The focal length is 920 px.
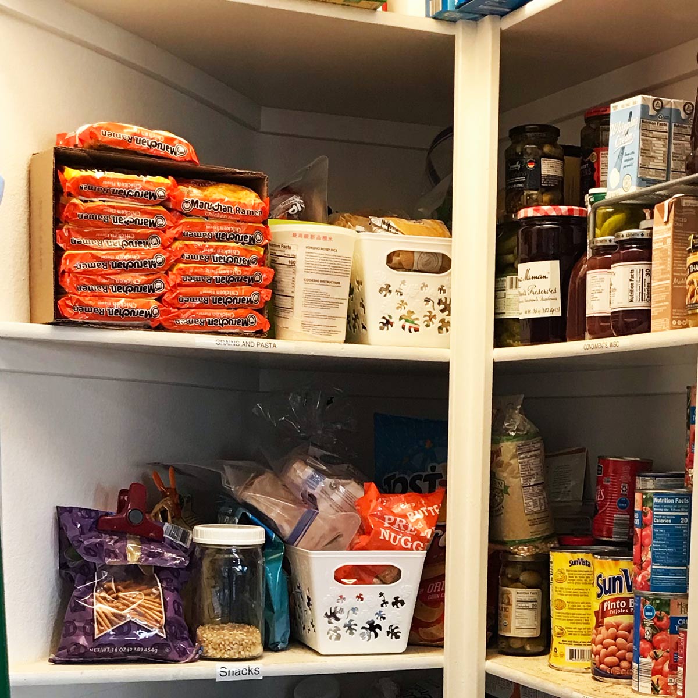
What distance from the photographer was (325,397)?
5.80 feet

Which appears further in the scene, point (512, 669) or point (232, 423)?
point (232, 423)

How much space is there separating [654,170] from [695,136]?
0.25 ft

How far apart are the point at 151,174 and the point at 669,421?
0.94m

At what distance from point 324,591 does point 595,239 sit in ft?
2.21

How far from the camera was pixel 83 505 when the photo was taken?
149 cm

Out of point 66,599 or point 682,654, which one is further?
point 66,599

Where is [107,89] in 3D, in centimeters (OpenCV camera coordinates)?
(-40, -44, 155)

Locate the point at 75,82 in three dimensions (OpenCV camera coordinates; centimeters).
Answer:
(-44, -43, 149)

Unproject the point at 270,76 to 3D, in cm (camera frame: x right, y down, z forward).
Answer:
(-15, -52, 175)

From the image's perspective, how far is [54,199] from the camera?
4.33 ft

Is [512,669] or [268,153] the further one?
[268,153]

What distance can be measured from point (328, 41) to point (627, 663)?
1.06 meters

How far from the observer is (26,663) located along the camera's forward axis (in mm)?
1356

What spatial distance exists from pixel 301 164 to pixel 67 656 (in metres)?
1.10

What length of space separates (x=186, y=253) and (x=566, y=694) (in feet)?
2.74

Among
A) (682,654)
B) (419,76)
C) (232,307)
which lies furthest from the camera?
(419,76)

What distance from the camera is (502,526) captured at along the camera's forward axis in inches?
59.1

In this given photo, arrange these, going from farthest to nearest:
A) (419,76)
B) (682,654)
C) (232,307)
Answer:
(419,76), (232,307), (682,654)

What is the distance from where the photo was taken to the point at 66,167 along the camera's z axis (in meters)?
1.34

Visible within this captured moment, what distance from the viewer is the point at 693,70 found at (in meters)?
1.51

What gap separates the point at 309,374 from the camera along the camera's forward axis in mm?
1986

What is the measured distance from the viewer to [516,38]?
1.49 metres
